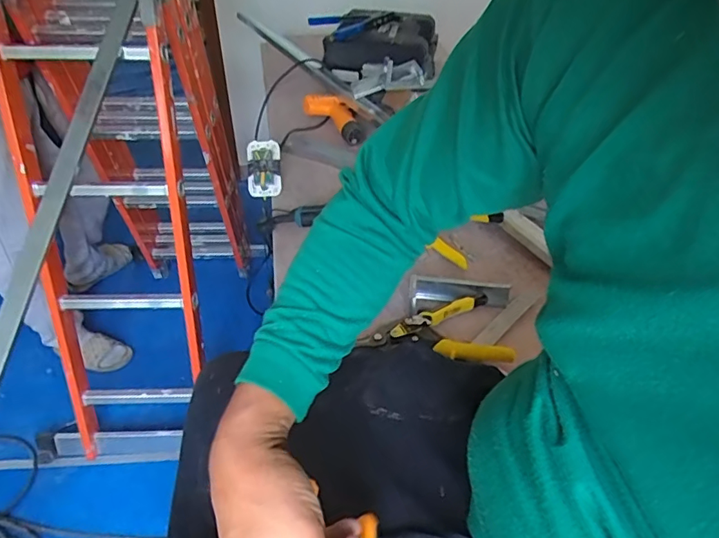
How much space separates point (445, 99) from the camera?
1.095ft

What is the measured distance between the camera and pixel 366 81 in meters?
1.161

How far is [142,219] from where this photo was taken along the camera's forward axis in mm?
1690

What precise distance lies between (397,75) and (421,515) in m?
0.989

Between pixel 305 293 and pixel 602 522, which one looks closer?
pixel 602 522

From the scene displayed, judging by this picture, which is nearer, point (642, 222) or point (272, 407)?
point (642, 222)

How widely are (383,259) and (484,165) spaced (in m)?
0.128

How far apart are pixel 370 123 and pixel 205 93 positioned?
0.388 meters

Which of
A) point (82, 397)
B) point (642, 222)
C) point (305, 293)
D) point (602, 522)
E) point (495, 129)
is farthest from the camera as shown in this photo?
point (82, 397)

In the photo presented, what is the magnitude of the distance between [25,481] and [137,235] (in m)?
0.772

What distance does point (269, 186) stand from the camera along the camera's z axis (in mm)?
1000

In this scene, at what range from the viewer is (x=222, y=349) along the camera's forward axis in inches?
70.43

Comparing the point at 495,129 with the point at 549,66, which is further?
the point at 495,129

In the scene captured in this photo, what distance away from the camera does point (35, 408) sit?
1.445 meters

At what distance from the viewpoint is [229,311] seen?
1.787m

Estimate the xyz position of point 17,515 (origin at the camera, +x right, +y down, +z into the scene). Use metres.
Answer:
(-0.812, 0.586, 1.190)

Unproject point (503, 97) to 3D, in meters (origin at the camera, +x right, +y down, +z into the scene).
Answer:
(0.083, -0.099, 0.290)

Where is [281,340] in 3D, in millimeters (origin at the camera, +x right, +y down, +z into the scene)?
(-58, 54, 374)

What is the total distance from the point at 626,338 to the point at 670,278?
0.046 meters

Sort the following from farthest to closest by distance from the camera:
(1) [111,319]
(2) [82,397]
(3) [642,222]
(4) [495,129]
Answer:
(1) [111,319] → (2) [82,397] → (4) [495,129] → (3) [642,222]

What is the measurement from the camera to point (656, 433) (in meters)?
0.239

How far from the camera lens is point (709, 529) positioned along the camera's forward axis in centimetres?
20.8

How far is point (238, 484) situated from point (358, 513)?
126 mm
